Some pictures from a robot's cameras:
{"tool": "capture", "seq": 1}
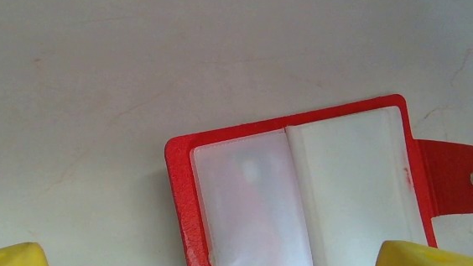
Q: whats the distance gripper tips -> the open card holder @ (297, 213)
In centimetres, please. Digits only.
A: 9.8
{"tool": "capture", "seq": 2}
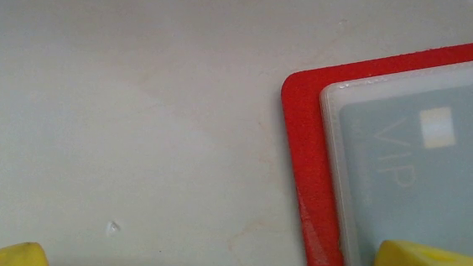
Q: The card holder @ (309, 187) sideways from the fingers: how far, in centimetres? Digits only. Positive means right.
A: +3.2
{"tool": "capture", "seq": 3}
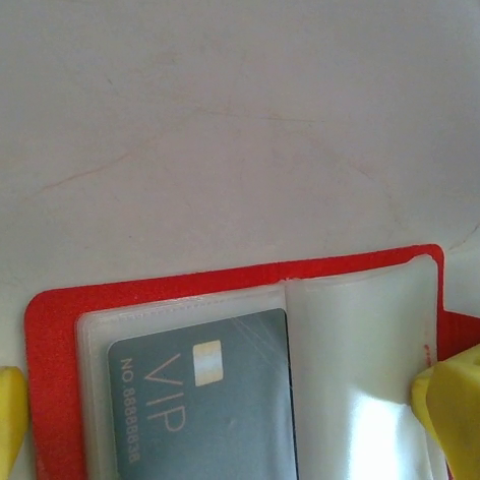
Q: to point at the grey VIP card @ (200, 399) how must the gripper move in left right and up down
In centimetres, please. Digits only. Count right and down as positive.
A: (-0.7, +1.6)
